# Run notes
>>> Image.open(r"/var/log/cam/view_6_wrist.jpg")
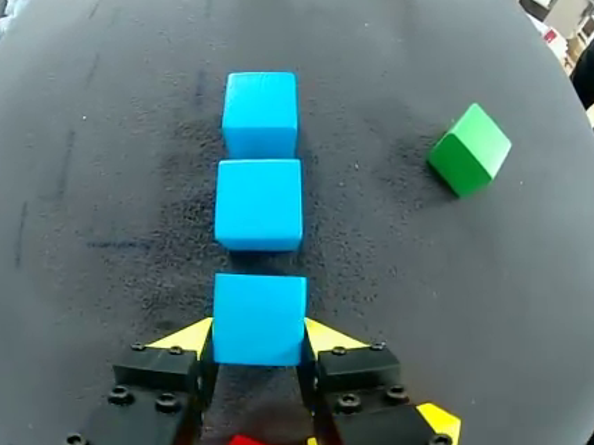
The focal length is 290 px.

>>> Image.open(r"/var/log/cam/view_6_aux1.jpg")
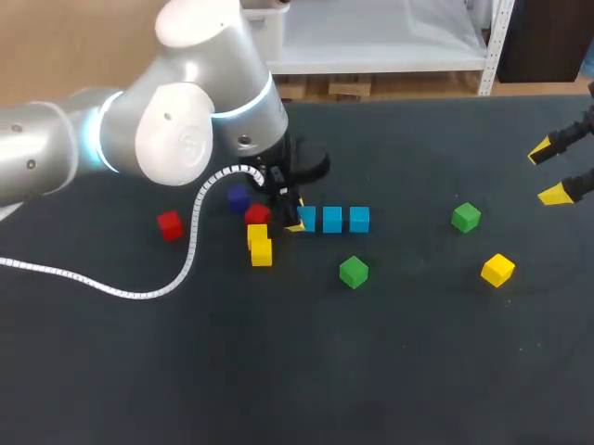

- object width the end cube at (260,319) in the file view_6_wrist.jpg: 0.03 m
